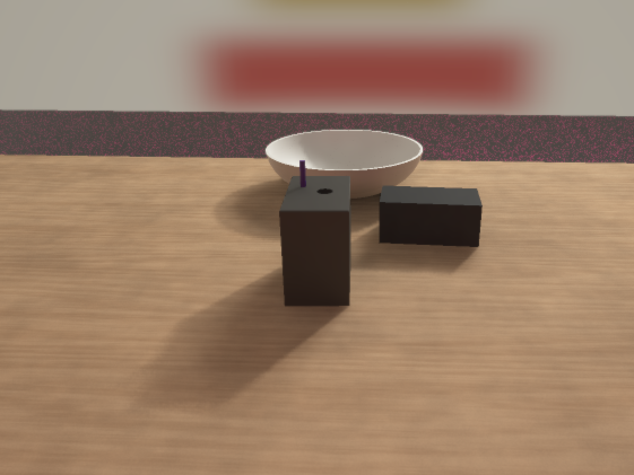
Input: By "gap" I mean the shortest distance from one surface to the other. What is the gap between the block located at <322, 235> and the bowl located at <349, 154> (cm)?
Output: 9.6 centimetres.
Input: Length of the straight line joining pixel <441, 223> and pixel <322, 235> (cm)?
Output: 14.7 centimetres.
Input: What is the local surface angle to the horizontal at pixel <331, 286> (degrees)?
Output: 90°.
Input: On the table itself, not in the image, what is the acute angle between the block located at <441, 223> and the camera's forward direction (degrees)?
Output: 79°.
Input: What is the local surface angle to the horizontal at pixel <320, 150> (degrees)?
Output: 52°.
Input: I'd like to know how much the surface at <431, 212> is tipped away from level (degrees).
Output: 90°.
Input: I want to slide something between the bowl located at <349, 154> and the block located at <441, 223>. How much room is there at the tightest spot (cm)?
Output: 2.8 centimetres.
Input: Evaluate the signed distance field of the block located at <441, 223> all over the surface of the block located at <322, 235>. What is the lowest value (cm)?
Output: 4.0 centimetres.
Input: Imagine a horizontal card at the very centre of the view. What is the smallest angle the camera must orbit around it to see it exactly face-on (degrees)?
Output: 66°.
